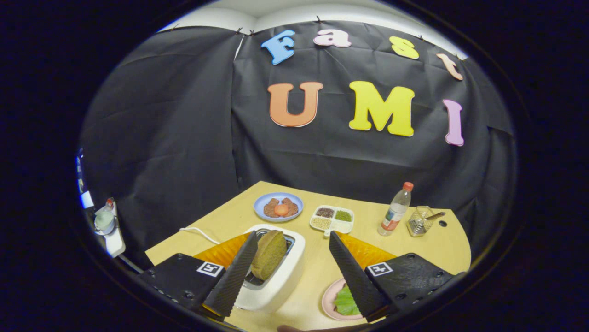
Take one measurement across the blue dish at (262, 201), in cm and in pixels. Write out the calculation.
True span ~ 20.1 cm
Opposite edges: (253, 207), (303, 207)
Span in pixels = 303 - 253 = 50 px
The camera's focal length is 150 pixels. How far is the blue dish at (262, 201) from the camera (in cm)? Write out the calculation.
Distance = focal length * true span / span in pixels = 150 * 20.1 / 50 = 60.3 cm
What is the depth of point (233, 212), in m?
0.526
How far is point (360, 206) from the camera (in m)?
0.620
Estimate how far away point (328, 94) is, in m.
0.677
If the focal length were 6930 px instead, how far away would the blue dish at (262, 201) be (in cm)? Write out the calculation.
Distance = focal length * true span / span in pixels = 6930 * 20.1 / 50 = 2785.9 cm
